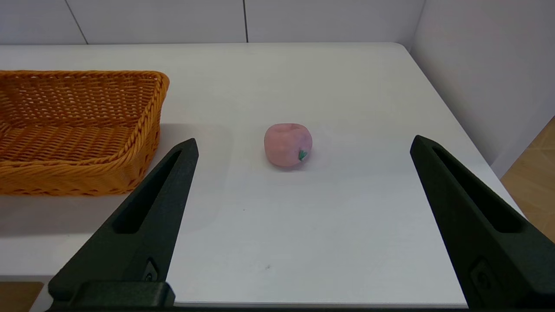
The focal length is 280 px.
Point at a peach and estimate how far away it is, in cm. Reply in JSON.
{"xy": [287, 144], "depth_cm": 36.0}
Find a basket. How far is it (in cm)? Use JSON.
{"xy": [78, 130], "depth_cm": 45.2}
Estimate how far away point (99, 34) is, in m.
0.678
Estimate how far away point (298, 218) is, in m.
0.333
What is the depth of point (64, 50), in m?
0.685
